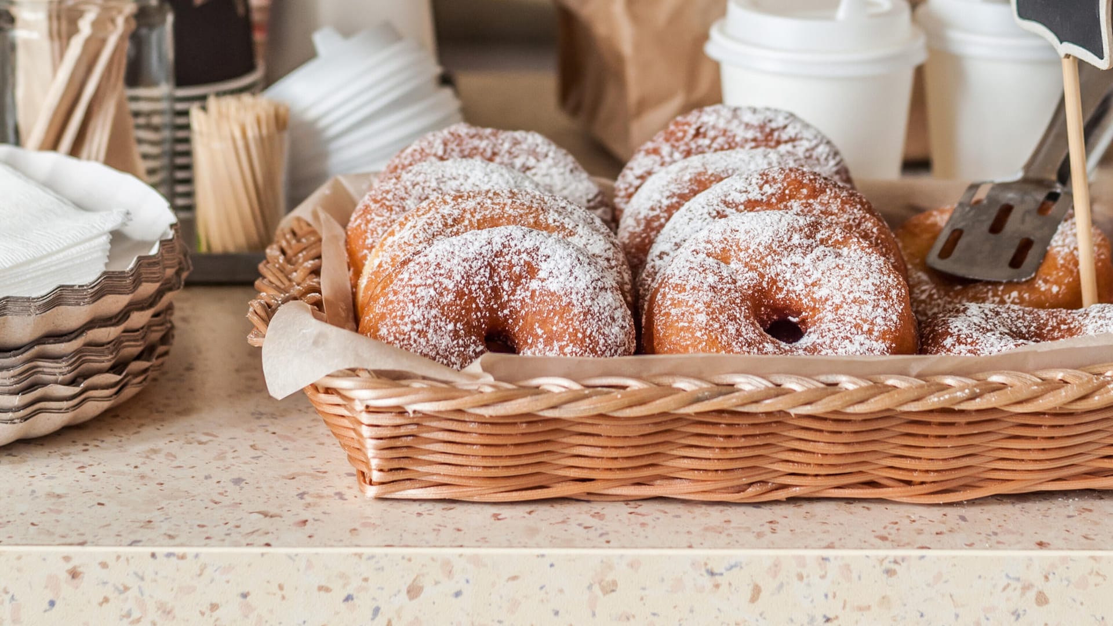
> What is the longest measurement of the powdered sugar donut at pixel [500, 299]?
(A) 0.086 metres
(B) 0.171 metres
(C) 0.343 metres
A
> Width of the stack of white lids at pixel [359, 104] please.
(A) 0.258 metres
(B) 0.121 metres
(C) 0.083 metres
(D) 0.176 metres
C
> Estimate depth: the powdered sugar donut at pixel [500, 299].
(A) 0.519 metres
(B) 0.818 metres
A
> Compute the depth of the stack of white lids at pixel [359, 104] in camera coordinates.
(A) 1.061 metres
(B) 0.518 metres
(C) 0.362 metres
(D) 0.742 metres
D
> How far is the wooden skewer stick at pixel [1079, 179] from me, looking through this camera?
(A) 0.563 metres
(B) 0.328 metres
A
